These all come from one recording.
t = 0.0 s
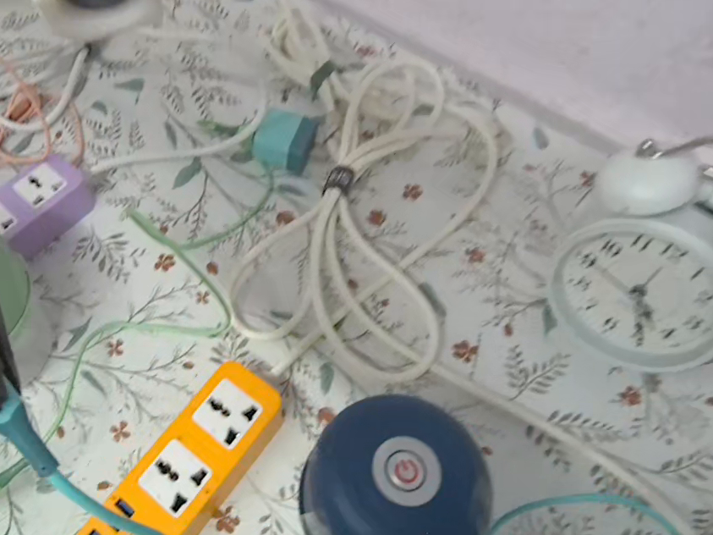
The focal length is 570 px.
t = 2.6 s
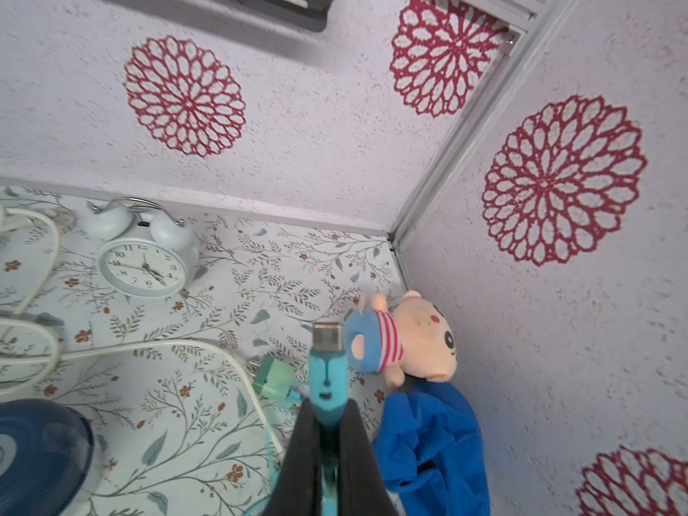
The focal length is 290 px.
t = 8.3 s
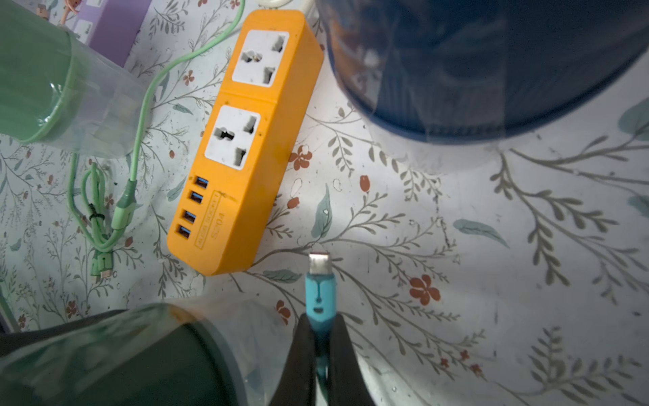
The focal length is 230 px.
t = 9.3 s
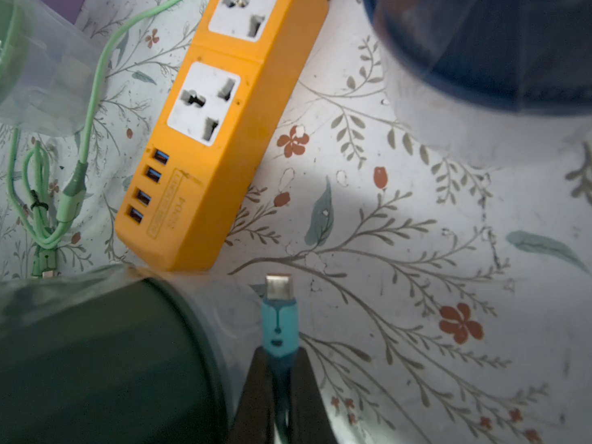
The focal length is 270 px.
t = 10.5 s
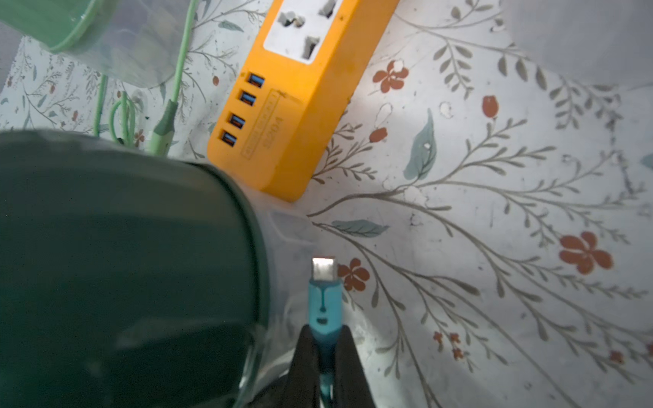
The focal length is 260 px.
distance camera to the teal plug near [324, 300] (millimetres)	78
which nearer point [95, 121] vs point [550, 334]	point [550, 334]
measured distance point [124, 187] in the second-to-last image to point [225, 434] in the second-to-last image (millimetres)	164
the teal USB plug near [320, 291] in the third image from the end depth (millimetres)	78
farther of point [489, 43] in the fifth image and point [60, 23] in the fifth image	point [60, 23] in the fifth image
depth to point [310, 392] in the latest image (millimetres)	67
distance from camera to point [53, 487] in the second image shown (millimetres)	205
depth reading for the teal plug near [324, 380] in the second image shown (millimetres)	81
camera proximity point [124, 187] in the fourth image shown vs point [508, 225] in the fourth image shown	point [508, 225] in the fourth image shown
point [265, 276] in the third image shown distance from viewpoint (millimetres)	154
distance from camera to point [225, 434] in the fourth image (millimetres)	88
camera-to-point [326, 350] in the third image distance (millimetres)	82
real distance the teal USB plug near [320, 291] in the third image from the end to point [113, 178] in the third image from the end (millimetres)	268
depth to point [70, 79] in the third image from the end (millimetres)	163
